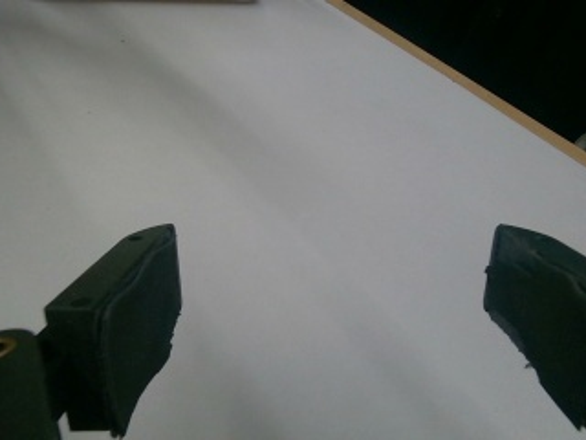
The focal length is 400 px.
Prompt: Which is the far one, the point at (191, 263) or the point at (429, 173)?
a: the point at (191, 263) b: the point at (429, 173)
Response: b

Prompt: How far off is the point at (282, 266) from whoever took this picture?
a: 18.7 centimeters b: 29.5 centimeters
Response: a

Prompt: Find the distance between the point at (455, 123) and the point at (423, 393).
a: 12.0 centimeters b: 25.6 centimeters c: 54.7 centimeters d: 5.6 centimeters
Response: b

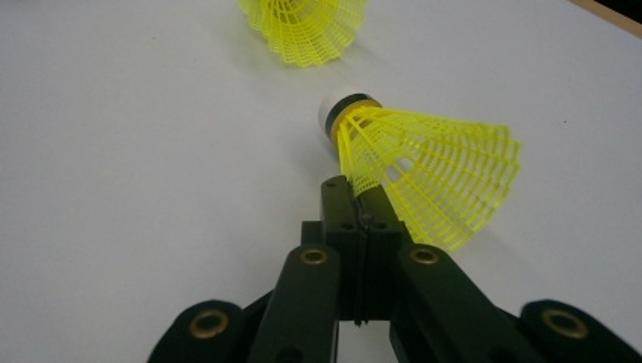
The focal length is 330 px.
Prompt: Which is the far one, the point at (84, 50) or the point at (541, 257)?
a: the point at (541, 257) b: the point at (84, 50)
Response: b

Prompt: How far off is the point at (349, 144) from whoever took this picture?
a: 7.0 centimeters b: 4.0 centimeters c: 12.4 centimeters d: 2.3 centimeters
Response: c

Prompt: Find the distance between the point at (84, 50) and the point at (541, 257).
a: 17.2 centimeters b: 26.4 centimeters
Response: b

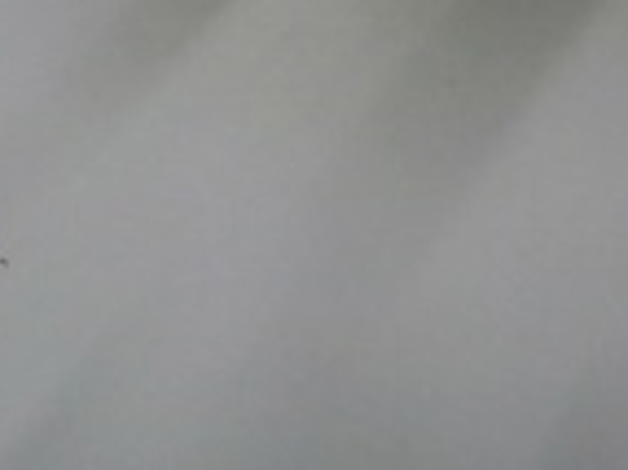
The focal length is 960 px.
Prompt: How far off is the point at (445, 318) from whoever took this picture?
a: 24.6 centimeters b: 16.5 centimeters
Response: b

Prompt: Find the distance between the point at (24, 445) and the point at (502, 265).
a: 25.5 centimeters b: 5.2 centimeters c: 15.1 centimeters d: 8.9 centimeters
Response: d

